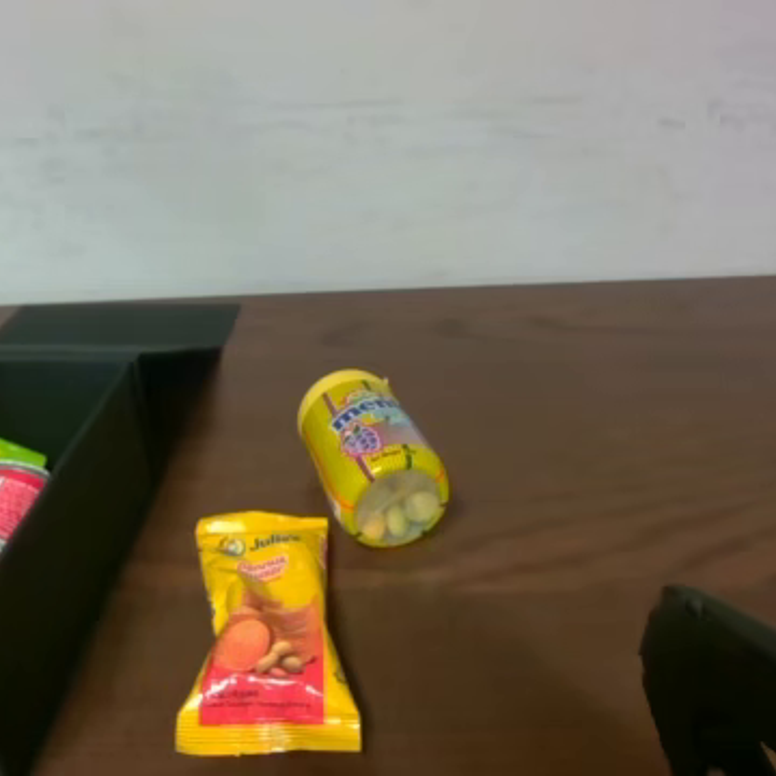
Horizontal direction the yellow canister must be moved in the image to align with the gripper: left.
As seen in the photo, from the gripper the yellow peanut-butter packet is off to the left.
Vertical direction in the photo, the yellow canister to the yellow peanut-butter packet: down.
